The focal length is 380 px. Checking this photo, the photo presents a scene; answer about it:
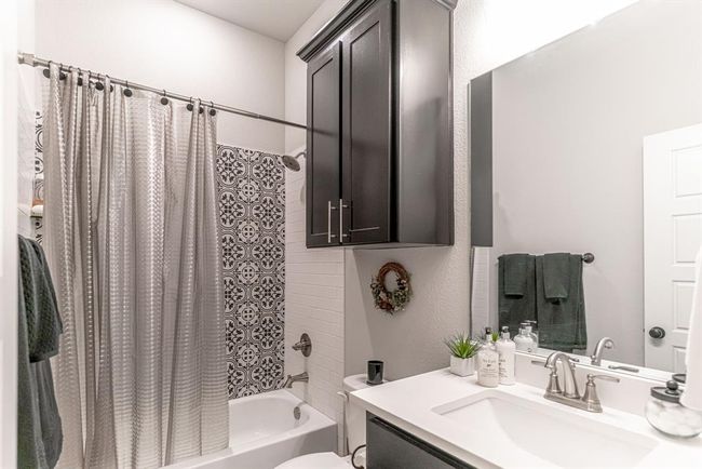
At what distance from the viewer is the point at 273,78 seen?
2.72m

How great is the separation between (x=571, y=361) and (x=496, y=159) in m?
0.69

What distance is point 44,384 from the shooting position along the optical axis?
0.99m

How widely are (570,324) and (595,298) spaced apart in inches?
4.3

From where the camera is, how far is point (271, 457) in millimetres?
1848

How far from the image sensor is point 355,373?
199 centimetres

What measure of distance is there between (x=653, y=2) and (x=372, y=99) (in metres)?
0.82

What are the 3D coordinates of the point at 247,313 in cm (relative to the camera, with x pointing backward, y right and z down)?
(-251, -69, 53)

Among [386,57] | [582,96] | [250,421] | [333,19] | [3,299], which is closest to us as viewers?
[3,299]

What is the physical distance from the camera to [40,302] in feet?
2.99

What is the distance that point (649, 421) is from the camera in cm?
85

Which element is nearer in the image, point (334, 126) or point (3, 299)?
point (3, 299)

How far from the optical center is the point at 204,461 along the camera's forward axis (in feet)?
5.51

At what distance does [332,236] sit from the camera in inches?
62.9

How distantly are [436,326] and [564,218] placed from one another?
2.11 feet

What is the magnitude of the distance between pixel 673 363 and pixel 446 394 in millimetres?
559

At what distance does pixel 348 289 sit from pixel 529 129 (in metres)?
1.20

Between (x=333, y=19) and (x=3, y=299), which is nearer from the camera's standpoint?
(x=3, y=299)

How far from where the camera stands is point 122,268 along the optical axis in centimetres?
160

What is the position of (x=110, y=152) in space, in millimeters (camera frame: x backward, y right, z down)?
(-1607, -1025, -348)

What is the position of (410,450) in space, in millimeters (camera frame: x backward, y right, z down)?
(-917, 146, 524)

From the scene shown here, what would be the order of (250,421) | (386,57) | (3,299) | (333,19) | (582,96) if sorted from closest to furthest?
1. (3,299)
2. (582,96)
3. (386,57)
4. (333,19)
5. (250,421)

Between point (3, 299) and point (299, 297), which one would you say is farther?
point (299, 297)
